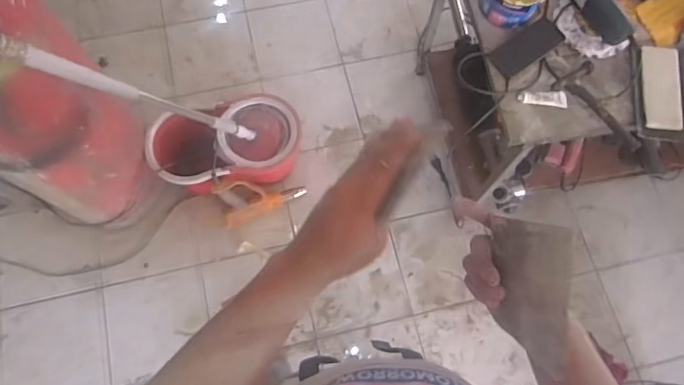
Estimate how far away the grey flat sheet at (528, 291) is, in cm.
44.5
